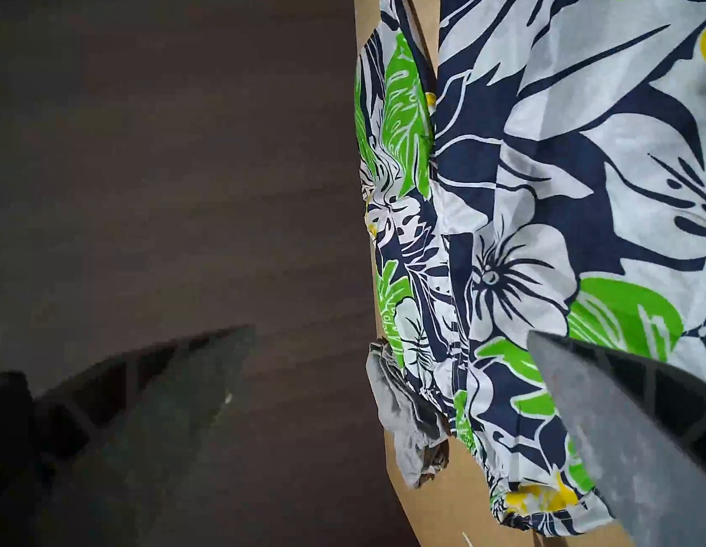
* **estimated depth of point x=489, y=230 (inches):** 11.3
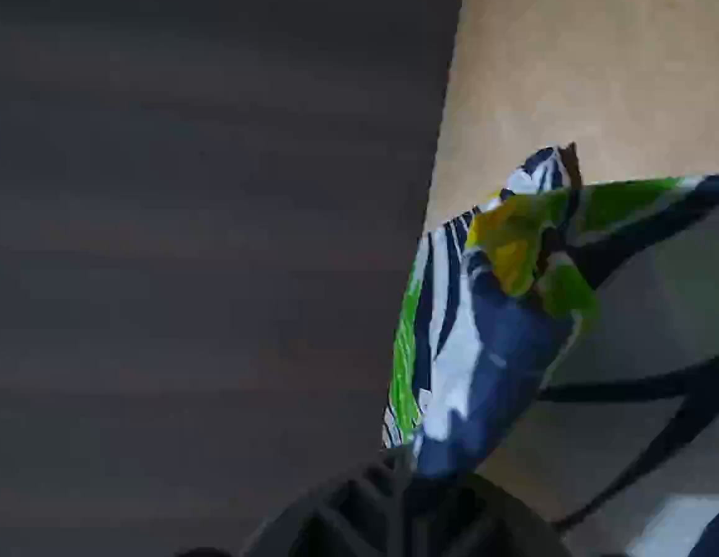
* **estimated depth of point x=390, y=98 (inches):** 36.5
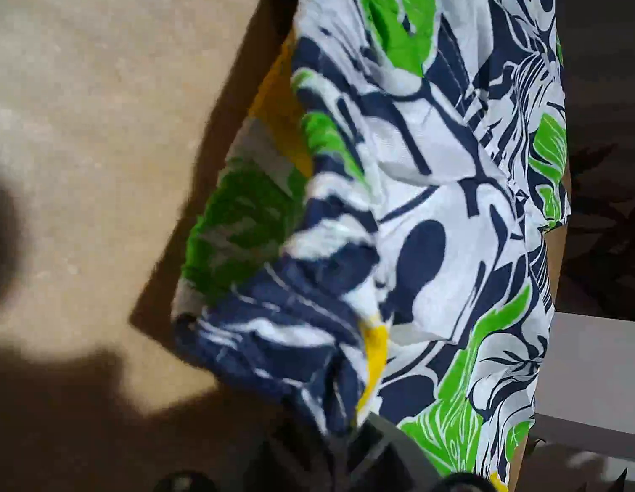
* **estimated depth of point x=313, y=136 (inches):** 3.1
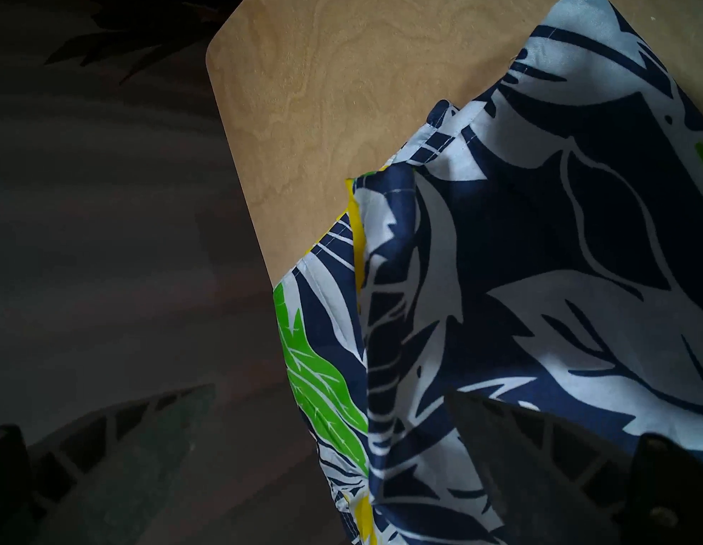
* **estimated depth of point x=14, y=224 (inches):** 20.1
